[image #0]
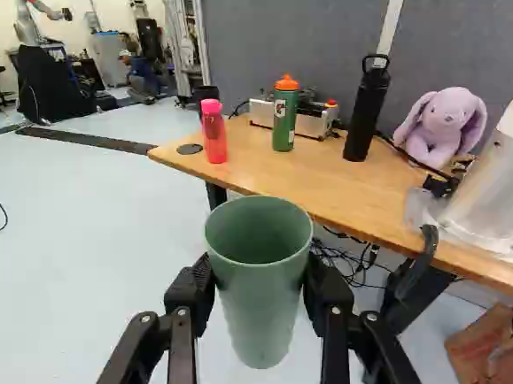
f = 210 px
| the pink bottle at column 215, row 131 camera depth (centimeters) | 59.2 |
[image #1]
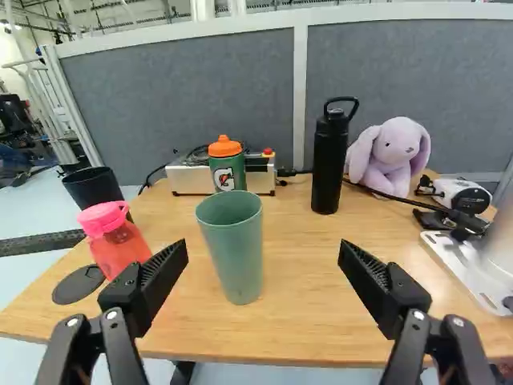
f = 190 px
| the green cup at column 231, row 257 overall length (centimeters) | 17.3 |
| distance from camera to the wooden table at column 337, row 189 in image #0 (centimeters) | 54.3 |
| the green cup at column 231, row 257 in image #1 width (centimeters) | 7.0 |
